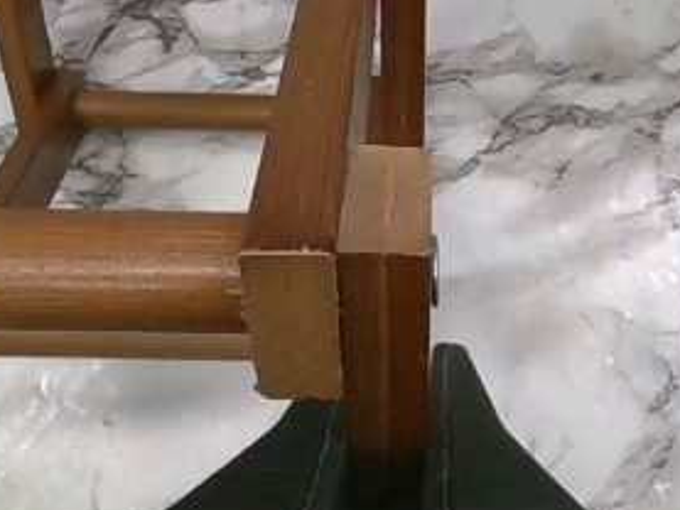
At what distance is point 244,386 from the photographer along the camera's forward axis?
1.071ft

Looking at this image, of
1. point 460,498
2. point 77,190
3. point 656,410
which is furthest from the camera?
point 77,190

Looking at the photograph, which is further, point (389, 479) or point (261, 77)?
point (261, 77)

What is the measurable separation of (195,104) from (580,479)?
0.586ft

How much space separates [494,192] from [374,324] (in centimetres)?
24.3

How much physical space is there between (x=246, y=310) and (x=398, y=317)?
0.048 feet

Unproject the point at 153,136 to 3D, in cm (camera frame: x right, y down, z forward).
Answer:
(-6.4, -4.1, 34.0)

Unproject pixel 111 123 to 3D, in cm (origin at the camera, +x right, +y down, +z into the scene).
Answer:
(-7.5, -4.4, 33.0)

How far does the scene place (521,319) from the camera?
323 millimetres

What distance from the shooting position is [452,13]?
0.34m

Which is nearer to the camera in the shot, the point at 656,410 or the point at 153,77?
the point at 656,410

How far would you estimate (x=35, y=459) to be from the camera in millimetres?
328

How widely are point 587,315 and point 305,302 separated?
247mm

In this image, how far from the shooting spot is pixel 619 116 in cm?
33.0

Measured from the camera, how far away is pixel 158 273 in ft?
0.31

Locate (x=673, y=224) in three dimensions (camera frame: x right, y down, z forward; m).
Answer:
(0.116, -0.011, 0.324)

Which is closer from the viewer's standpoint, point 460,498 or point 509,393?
point 460,498

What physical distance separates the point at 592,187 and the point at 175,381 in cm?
15.6

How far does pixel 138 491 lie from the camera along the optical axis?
324 mm

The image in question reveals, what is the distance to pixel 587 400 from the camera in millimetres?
318

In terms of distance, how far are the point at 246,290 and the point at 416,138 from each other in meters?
0.12

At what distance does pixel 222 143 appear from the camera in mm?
338

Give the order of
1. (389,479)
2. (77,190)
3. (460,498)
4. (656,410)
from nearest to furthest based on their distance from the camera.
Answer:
1. (460,498)
2. (389,479)
3. (656,410)
4. (77,190)
